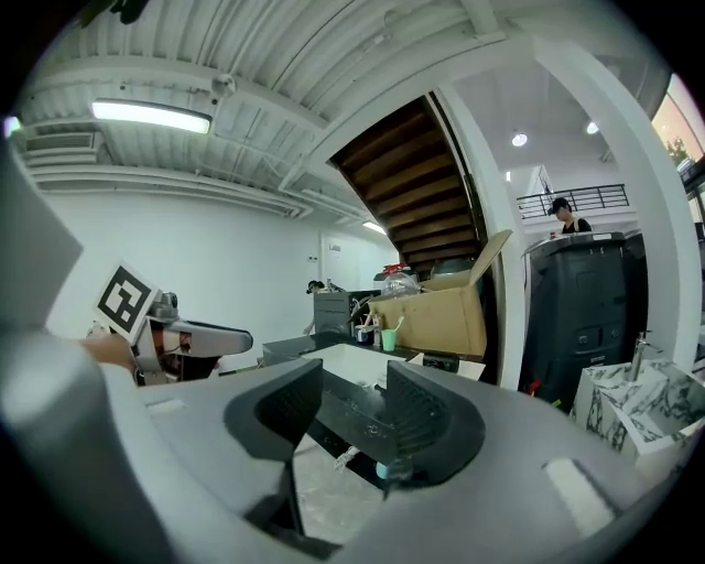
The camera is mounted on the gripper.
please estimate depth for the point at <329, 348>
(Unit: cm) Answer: 85.6 cm
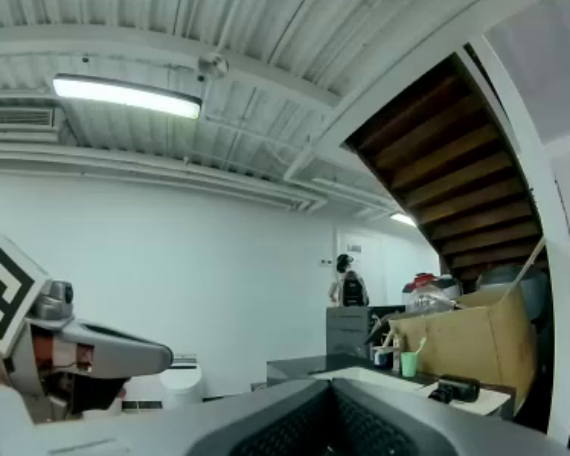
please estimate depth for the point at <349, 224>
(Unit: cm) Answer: 363.7 cm
